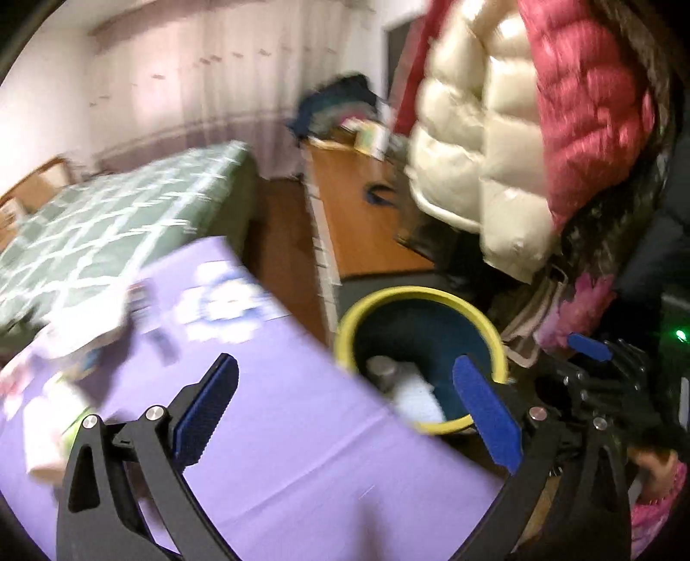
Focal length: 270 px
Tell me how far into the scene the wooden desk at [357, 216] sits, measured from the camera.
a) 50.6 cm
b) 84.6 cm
b)
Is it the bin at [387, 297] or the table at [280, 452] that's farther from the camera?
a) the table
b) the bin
b)
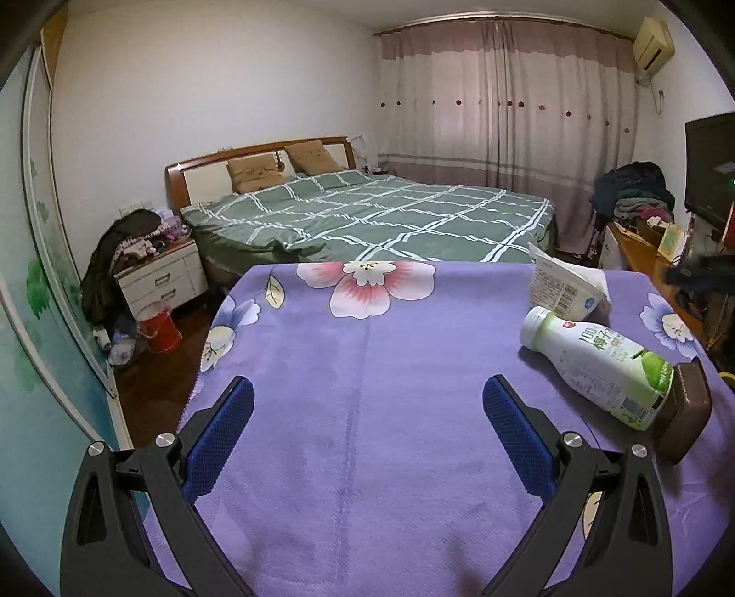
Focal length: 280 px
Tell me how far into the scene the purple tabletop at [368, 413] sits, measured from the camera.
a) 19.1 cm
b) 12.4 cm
a)
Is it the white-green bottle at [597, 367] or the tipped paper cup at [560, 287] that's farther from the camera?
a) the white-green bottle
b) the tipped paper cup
b)
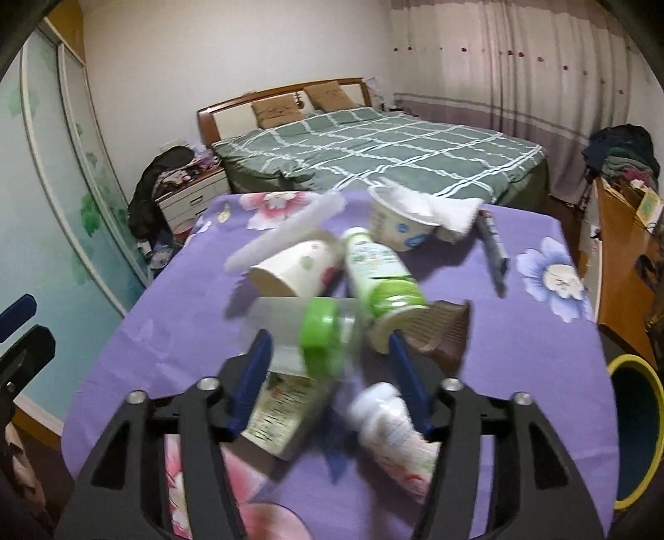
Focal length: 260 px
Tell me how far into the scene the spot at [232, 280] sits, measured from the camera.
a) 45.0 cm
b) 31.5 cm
b)
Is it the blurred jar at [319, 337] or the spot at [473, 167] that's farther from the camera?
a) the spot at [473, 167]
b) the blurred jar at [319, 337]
a)
